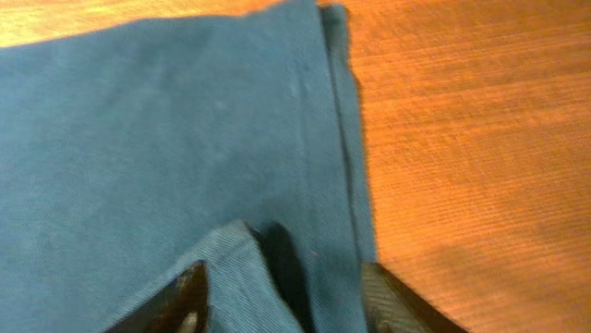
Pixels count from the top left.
In your own frame, how far and which ways do you need to move to touch the blue fabric at 181,129? Roughly is fine.
Left 62 mm, up 20 mm, forward 87 mm.

